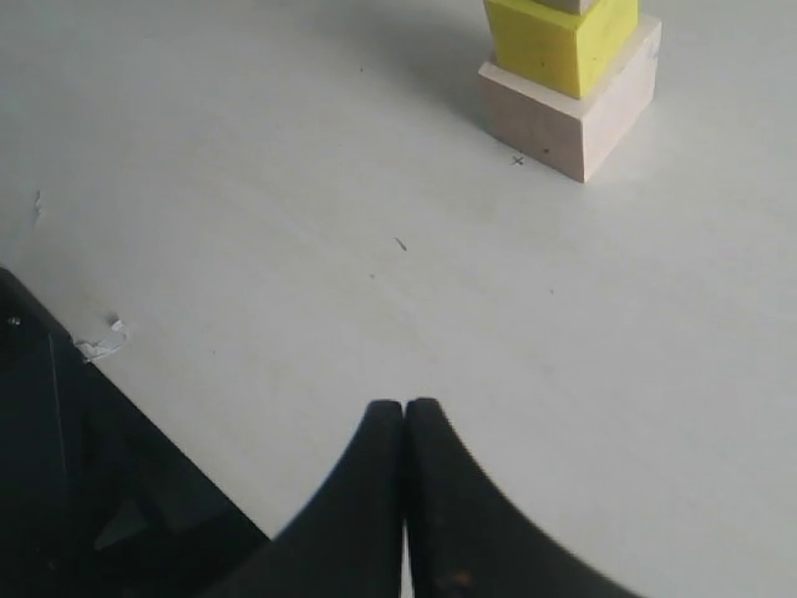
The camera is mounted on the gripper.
Question: Tell me which way, left or right, the TCP should go for the yellow cube at (563, 50).
Answer: right

Question: Is the grained light-wood cube at (568, 133) left or right of the robot hand?
Answer: right

Question: Given the wrist camera frame, should the end effector be moved up or down to point directly at the grained light-wood cube at (568, 133)?
Answer: up

Question: How much more forward travel do the fingers need to be level with the grained light-wood cube at (568, 133), in mm? Roughly is fine. Write numbers in words.
Answer: two hundred ninety-five millimetres

Question: how far is the yellow cube at (563, 50) in front of gripper along the direction its pointing
[mm] Roughly is fine. Write numbers in words.
Answer: two hundred fifty-nine millimetres

